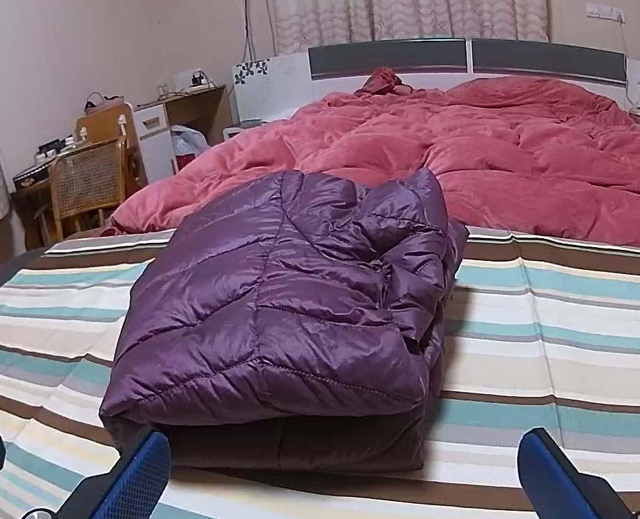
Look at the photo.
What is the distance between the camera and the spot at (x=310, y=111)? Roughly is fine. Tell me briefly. Looks like 5 ft.
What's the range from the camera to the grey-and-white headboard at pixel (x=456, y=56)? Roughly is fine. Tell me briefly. 7 ft.
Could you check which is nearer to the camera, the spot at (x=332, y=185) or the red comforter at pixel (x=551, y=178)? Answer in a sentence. The spot at (x=332, y=185) is closest.
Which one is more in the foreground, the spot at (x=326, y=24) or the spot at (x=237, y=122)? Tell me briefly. Going with the spot at (x=326, y=24).
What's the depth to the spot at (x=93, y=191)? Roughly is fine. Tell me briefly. 5 ft or so.
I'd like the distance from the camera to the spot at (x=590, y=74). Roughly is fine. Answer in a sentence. It's 6 ft away.
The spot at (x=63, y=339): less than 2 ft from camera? yep
